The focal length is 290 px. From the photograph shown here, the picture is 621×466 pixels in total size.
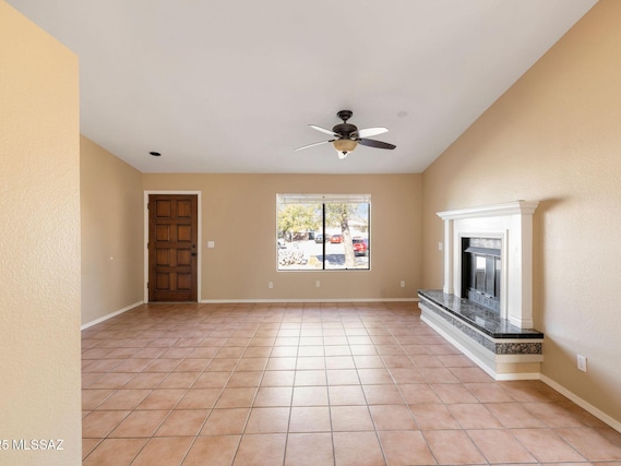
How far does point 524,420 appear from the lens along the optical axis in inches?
81.2

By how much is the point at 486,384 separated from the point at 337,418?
4.66ft

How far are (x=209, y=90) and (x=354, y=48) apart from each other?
5.09 ft

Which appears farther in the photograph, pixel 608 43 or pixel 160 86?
pixel 160 86

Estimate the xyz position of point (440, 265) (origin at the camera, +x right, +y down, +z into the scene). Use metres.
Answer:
(2.15, 0.54, 4.78)

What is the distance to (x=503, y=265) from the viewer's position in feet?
9.72

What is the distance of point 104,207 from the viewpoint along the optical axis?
4603mm

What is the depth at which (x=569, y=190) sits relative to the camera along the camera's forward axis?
7.66 ft

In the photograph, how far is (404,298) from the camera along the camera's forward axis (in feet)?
18.1

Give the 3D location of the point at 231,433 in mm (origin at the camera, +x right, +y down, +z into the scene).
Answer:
(-525, 1349, 1984)

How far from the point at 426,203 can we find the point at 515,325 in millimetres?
2949

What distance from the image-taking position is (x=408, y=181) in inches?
218

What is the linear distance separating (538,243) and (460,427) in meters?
1.77

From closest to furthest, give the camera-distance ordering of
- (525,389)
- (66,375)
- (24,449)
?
(24,449) → (66,375) → (525,389)

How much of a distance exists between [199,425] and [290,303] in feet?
11.1

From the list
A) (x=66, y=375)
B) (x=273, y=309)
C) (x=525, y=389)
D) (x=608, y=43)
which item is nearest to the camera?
(x=66, y=375)

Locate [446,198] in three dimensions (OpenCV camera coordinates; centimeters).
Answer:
(213, -54, 451)

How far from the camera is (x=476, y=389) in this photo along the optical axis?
97.5 inches

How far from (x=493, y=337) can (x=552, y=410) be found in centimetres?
62

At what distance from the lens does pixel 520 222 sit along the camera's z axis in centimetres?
271

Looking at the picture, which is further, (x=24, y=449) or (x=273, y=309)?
(x=273, y=309)

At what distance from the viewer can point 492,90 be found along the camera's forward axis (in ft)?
9.95
